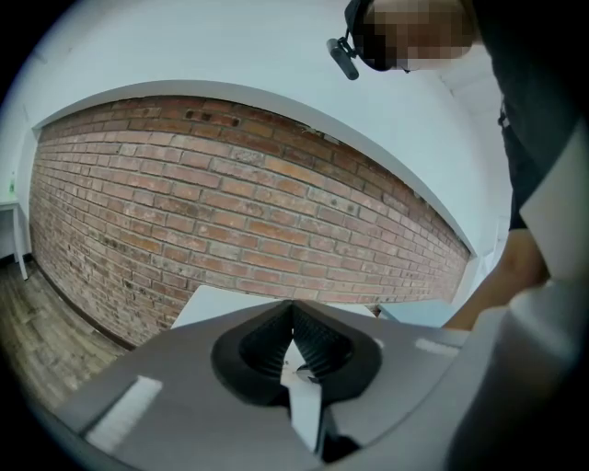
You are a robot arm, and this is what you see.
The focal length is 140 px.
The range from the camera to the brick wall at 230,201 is 0.45 m.
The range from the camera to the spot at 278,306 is 0.09 m.
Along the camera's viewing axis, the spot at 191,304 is 0.35 m out.
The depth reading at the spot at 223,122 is 0.38 m.
